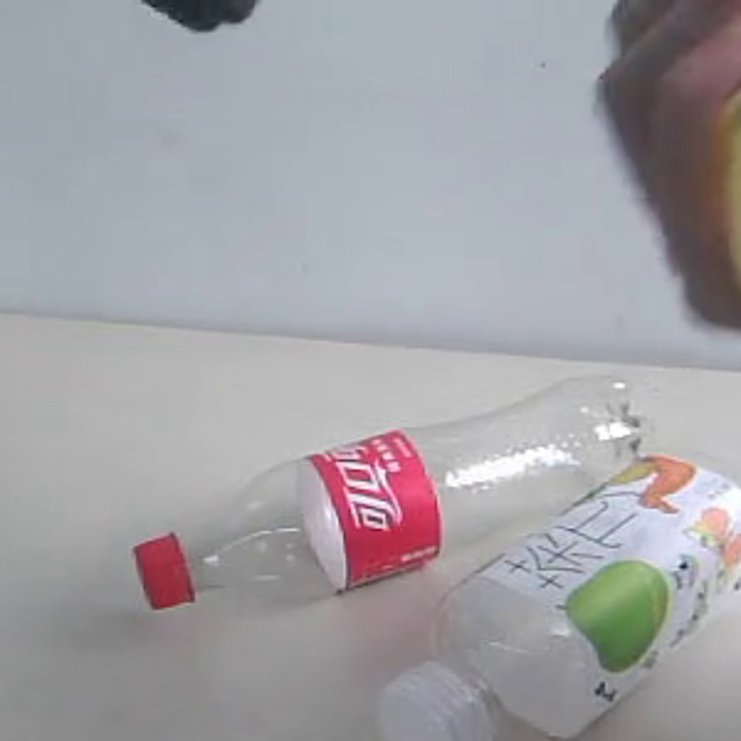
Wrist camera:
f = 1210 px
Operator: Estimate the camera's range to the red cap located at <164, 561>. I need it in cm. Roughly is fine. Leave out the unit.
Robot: 53
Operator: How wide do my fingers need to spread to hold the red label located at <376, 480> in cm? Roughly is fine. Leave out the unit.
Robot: 4
